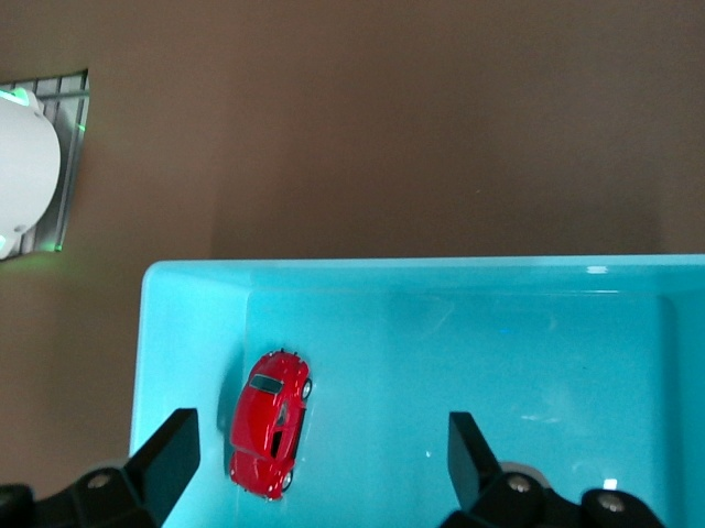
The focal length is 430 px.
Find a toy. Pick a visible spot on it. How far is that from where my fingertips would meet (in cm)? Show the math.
Where the fingertips would meet: pixel (327, 420), depth ~ 16.4 cm
Toy: pixel (268, 420), depth ~ 30.1 cm
Ahead = object depth - fingertip depth = 30.1 - 16.4 = 13.7 cm
Right of the fingertips ~ -5.1 cm
Down from the fingertips ~ 5.0 cm
Distance = sqrt(ahead**2 + right**2 + down**2) = sqrt(13.7**2 + (-5.1)**2 + 5.0**2) = 15.4 cm
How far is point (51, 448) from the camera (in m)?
0.448
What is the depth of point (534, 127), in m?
0.304
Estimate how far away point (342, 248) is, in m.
0.349
